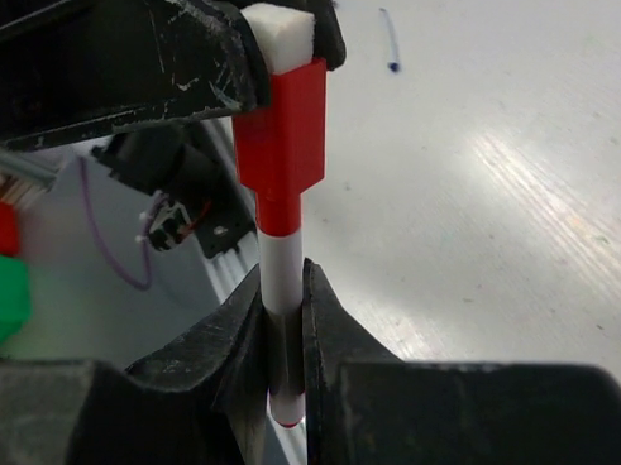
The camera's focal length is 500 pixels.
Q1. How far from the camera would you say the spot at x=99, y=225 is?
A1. 701mm

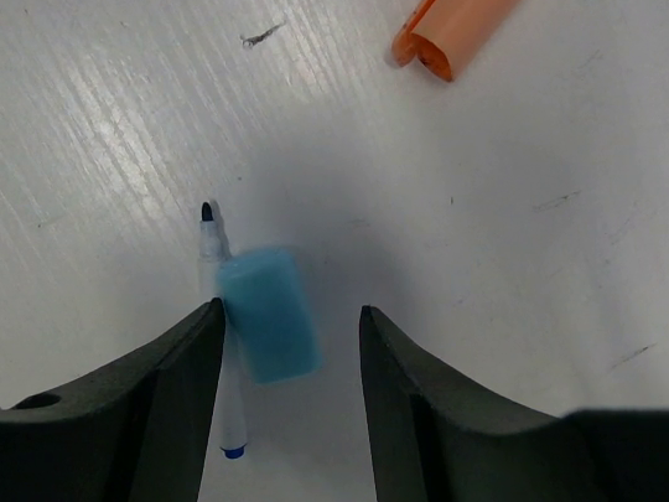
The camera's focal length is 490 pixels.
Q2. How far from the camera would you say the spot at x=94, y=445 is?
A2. 60mm

